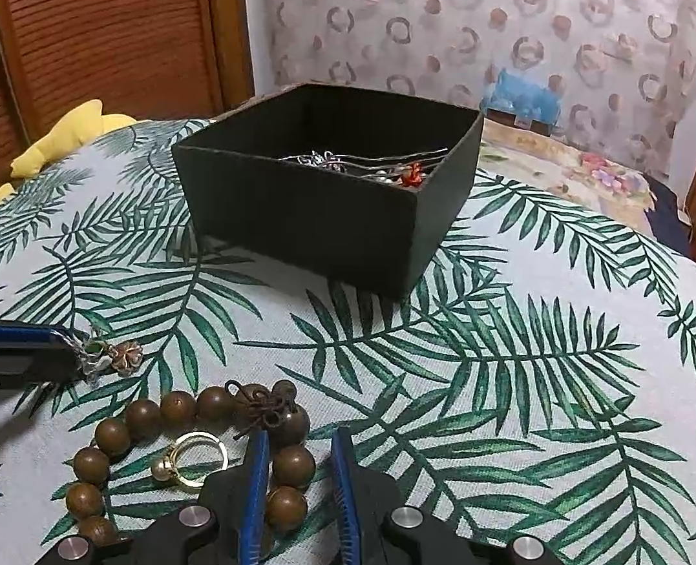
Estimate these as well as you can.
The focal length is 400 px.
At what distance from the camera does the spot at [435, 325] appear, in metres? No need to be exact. ~0.17m
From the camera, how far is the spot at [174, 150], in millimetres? ~179mm
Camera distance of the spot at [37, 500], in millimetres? ~97mm
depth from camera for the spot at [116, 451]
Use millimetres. ~113mm
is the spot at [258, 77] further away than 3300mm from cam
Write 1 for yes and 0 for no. 0
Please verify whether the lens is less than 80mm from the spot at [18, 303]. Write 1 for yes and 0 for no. 0
